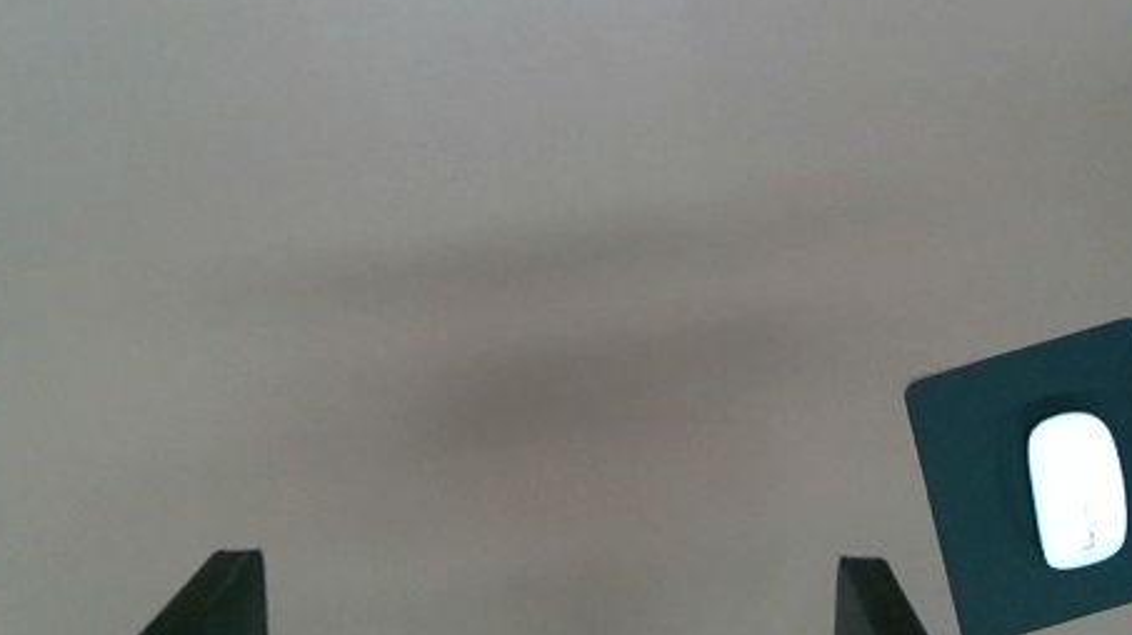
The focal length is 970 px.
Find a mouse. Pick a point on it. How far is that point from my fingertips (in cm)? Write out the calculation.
Where the fingertips would meet: at (554, 577), depth: about 16.4 cm
Mouse: at (1075, 473), depth: about 63.1 cm
Ahead = object depth - fingertip depth = 63.1 - 16.4 = 46.7 cm
Right of the fingertips: about 31.2 cm
Down from the fingertips: about 11.0 cm
Straight-line distance = sqrt(ahead^2 + right^2 + down^2) = sqrt(46.7^2 + 31.2^2 + 11.0^2) = 57.2 cm
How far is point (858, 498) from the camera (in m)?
0.647
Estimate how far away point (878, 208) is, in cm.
60.9
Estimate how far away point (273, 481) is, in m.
0.628
